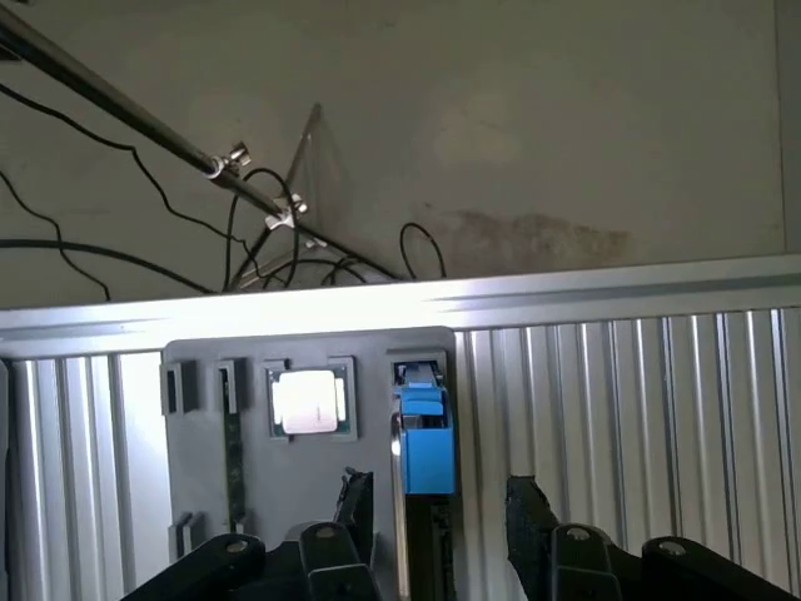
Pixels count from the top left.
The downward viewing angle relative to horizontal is 89 degrees.
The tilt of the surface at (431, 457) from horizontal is 4 degrees.
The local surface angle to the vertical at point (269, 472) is 88 degrees.
